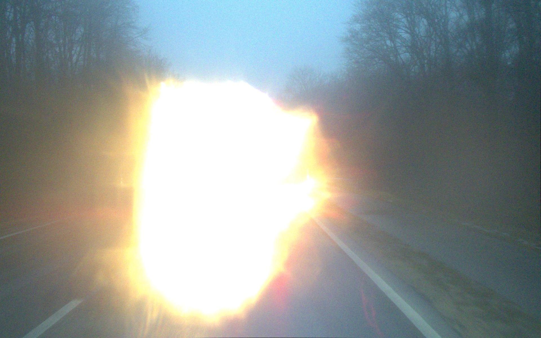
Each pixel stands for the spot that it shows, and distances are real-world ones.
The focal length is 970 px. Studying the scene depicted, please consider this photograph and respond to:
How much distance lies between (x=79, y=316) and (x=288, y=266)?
1475cm

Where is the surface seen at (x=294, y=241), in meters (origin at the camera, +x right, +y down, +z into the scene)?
(0.64, 1.89, 24.06)

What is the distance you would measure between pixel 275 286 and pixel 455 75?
35752 millimetres

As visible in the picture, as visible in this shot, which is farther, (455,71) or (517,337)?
(455,71)

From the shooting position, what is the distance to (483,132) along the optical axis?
44.5m

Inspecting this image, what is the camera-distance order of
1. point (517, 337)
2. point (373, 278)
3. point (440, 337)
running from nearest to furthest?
point (440, 337), point (517, 337), point (373, 278)

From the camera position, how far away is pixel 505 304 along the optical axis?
422 inches

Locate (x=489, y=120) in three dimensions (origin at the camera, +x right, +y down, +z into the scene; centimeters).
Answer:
(1025, -209, 4471)

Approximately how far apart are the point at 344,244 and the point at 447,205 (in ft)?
97.0

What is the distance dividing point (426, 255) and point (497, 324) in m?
6.68

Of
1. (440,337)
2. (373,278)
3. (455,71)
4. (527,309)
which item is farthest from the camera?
(455,71)

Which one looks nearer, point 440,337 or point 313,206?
point 440,337

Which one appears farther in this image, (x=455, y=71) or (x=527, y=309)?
(x=455, y=71)

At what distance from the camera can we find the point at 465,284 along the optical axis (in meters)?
12.6

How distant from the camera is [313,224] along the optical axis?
23989mm

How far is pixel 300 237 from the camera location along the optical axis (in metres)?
24.1

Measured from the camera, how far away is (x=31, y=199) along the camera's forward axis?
149ft

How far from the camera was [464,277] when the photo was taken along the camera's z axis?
42.7 ft

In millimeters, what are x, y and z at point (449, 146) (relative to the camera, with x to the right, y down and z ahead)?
(10540, -1113, 56447)

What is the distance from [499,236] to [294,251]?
5.70 m

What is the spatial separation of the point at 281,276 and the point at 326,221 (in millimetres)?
1767

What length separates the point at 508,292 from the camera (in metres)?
11.6

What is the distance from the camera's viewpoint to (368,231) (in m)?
20.3
